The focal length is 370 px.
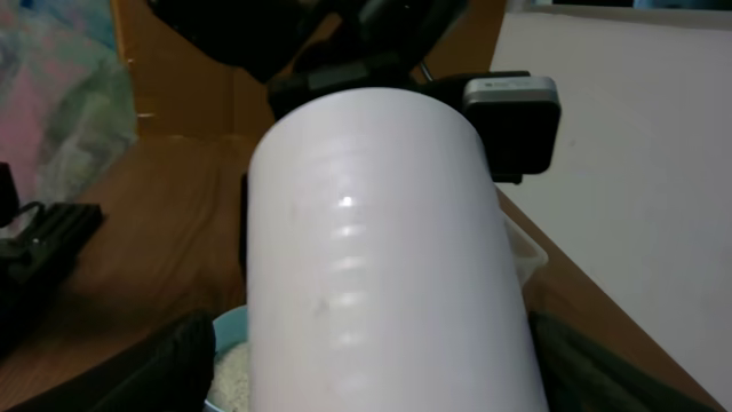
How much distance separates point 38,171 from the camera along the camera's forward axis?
2.808ft

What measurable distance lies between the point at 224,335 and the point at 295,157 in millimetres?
323

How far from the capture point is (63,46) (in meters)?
0.767

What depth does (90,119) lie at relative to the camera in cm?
83.6

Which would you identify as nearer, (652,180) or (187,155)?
(652,180)

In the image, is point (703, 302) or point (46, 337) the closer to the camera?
point (46, 337)

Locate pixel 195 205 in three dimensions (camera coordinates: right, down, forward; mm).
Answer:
(-280, 2, 619)

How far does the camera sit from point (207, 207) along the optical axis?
24.30 inches

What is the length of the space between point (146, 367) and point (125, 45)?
92.7 centimetres

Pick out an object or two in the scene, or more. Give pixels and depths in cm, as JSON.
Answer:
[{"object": "cup", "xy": [378, 263], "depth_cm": 7.6}]

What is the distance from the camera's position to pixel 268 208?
94mm

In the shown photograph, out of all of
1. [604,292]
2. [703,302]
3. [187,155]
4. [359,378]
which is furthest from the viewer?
[187,155]

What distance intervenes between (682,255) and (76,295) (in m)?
0.713

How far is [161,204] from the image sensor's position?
0.610 meters

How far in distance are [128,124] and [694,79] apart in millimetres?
1036

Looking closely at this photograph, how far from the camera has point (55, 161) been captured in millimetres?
856

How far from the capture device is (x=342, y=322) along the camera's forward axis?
0.072 m

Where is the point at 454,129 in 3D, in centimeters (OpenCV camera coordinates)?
(2.5, -2.0, 10.0)
